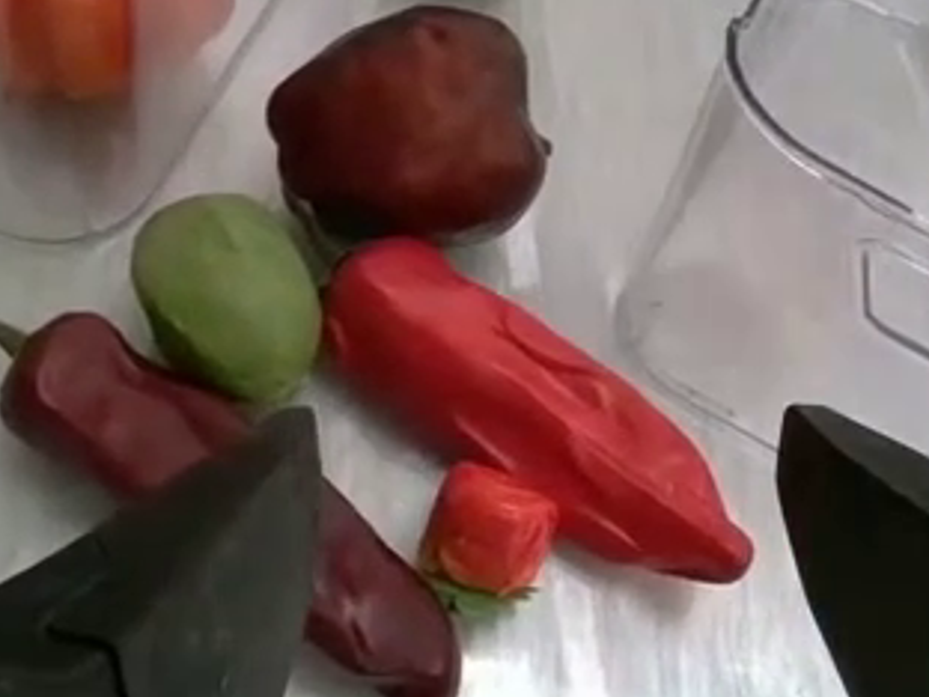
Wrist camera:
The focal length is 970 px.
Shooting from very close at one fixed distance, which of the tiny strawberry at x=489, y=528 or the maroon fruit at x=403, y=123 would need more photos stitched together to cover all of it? The maroon fruit.
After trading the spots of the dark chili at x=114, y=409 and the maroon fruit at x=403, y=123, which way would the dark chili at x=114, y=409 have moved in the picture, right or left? Right.
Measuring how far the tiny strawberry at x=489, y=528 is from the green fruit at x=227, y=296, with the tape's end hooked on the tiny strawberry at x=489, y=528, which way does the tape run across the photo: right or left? Left.
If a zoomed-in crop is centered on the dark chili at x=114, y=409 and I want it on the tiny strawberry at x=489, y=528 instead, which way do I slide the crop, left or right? Right.
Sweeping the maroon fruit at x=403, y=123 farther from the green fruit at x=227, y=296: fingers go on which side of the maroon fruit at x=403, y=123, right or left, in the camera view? Left.
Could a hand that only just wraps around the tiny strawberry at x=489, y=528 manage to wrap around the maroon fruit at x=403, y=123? No.
